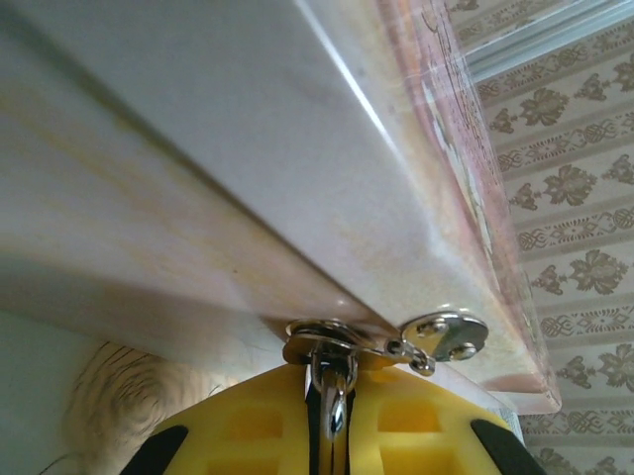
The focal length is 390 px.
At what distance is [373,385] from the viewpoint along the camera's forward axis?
77 millimetres

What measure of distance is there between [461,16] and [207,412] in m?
0.685

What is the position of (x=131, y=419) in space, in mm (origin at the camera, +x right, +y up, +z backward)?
(-46, -44, -92)

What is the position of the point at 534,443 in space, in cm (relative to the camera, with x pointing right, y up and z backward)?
(33.2, -31.9, -59.2)

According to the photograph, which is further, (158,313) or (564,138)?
(564,138)

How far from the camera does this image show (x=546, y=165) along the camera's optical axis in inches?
24.85

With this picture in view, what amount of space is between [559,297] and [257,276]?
0.669 meters

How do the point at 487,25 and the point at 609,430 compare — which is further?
the point at 487,25

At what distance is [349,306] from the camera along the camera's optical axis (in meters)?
0.065

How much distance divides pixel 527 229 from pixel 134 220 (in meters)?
0.691

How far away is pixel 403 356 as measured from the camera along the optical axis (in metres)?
0.073

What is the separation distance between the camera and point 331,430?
2.52 inches

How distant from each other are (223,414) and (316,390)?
17 mm

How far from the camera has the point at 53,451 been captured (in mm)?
78

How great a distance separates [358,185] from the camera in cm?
4.2

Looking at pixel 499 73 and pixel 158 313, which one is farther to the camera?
pixel 499 73

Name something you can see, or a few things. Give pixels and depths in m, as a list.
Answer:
- padlock [333,381]: 0.071 m

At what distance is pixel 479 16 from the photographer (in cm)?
59.8
